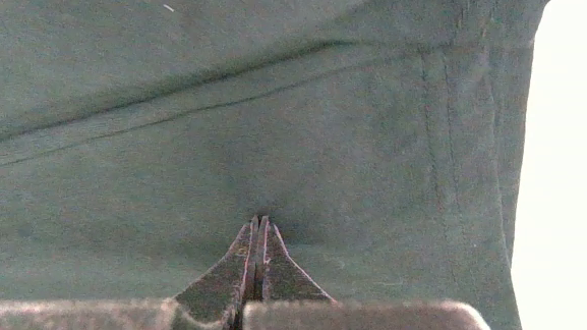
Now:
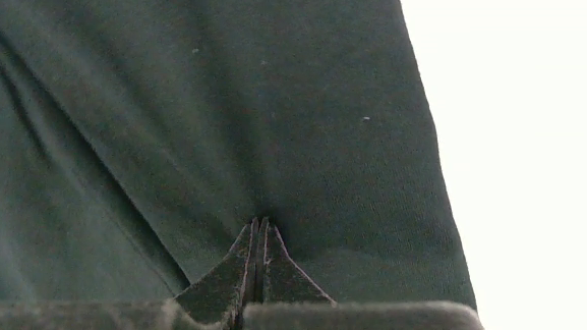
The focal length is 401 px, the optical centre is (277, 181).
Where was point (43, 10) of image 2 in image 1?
out of view
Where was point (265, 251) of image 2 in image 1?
on the gripper
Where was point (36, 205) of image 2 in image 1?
out of view
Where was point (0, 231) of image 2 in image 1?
out of view
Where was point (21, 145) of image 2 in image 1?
out of view
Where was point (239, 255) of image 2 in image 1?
on the gripper
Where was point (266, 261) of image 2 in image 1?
on the gripper
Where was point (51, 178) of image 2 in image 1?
out of view
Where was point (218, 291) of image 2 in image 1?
on the gripper
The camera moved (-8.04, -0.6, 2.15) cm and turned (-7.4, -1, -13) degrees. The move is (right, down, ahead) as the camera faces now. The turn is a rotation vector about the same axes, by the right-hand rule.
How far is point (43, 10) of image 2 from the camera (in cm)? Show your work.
Same point in image 1: out of view, so can't triangulate
Depth ≈ 11.7 cm
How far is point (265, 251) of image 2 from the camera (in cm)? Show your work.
Same point in image 1: it moves with the camera, so can't triangulate
Depth ≈ 11.5 cm
